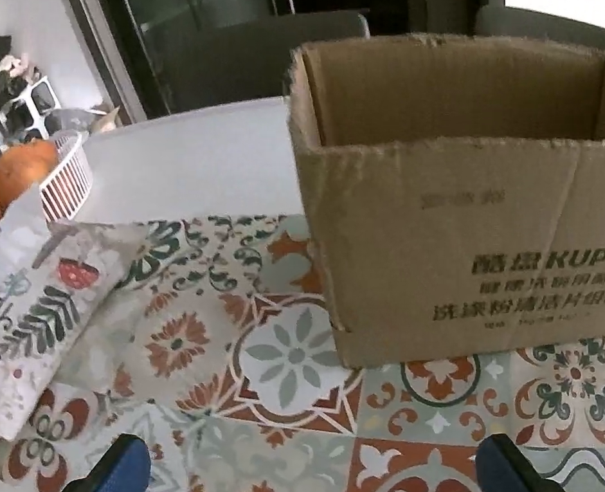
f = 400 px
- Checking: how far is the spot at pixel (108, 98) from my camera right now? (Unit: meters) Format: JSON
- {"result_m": 1.561}
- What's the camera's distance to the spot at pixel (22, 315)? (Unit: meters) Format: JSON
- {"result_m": 0.255}
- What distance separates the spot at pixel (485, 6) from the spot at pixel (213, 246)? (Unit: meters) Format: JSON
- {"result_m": 0.654}
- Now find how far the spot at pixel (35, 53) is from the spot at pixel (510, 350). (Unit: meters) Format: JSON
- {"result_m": 2.083}
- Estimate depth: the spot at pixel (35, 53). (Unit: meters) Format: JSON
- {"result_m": 1.393}
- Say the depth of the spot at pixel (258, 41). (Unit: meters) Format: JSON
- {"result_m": 0.606}
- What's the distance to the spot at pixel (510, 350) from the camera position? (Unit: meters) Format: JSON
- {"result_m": 0.219}
